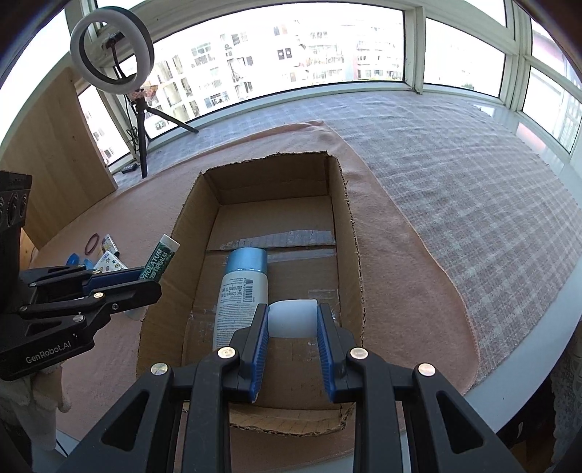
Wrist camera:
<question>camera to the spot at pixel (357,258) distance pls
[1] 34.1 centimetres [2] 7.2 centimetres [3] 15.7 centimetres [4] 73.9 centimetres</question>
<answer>[3] 15.7 centimetres</answer>
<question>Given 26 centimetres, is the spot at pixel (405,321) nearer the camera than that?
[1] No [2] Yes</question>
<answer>[2] Yes</answer>
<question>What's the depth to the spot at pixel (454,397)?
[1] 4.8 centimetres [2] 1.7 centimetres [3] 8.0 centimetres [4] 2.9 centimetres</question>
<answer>[1] 4.8 centimetres</answer>
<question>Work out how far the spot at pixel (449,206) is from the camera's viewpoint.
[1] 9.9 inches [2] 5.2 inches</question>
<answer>[1] 9.9 inches</answer>
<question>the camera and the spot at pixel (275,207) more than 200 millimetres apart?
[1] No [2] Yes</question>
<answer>[2] Yes</answer>
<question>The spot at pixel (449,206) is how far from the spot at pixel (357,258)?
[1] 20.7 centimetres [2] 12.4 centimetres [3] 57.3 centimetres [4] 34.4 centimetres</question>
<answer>[1] 20.7 centimetres</answer>
